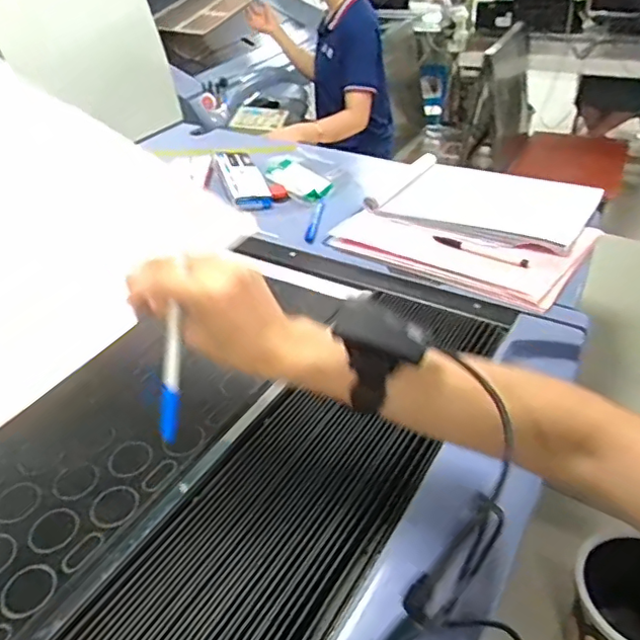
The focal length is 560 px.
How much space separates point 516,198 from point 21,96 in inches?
31.19

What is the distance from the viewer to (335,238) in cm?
83.9

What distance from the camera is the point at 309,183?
42.07 inches

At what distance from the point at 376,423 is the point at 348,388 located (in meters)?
0.04

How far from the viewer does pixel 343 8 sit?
70.44 inches

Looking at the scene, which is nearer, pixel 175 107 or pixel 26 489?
pixel 26 489

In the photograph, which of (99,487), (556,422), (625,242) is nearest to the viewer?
(556,422)

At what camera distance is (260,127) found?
1.79m

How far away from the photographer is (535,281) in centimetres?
75.2

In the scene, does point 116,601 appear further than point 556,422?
Yes

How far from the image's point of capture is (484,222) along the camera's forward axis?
3.710ft

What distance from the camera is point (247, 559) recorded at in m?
0.47

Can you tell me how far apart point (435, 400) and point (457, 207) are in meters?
0.79

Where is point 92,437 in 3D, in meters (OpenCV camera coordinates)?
(-0.234, 0.121, 0.581)

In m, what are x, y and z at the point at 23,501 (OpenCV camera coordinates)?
(-0.273, 0.168, 0.521)

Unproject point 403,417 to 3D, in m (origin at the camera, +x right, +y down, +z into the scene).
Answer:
(0.065, 0.076, 0.440)

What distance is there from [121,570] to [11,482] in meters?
0.17

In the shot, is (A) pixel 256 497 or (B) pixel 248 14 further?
(B) pixel 248 14

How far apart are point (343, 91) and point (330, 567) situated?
175.8 cm

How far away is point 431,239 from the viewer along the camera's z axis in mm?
809

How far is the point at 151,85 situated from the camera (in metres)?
1.26

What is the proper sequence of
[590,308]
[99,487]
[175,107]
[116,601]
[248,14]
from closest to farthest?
1. [116,601]
2. [99,487]
3. [590,308]
4. [175,107]
5. [248,14]

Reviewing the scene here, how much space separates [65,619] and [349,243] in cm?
57.2
